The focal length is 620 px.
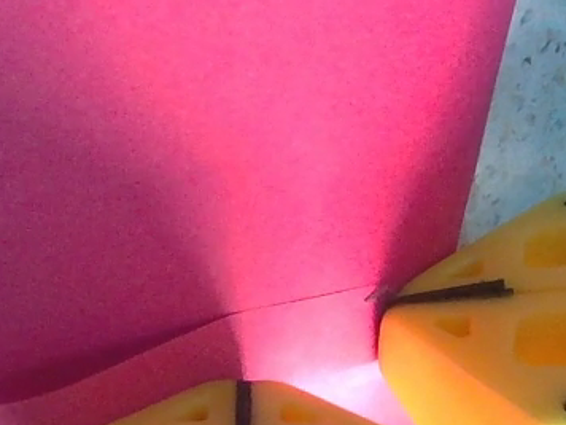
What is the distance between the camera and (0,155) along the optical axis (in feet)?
0.199

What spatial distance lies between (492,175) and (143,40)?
77 millimetres

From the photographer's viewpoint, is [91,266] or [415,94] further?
[415,94]

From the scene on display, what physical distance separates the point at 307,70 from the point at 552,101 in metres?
0.064

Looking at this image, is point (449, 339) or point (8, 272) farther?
point (449, 339)

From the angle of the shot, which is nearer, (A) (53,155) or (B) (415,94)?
(A) (53,155)

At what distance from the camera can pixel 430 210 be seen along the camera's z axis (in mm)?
111

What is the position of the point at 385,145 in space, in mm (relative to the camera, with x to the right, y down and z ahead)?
(16, -10, 98)

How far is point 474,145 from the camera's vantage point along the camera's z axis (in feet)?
0.370

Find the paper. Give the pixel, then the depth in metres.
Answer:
(189, 77), 0.072 metres

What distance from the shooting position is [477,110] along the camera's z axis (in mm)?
110

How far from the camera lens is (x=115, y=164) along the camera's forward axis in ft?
0.228

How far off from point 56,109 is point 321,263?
0.163 feet

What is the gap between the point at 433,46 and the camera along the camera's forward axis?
0.097 metres

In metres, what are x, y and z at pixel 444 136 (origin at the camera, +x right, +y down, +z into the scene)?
(0.027, -0.013, 0.106)

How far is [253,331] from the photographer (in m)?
0.093

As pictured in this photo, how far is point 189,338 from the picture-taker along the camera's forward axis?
0.281 ft

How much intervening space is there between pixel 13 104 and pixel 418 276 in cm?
7.7
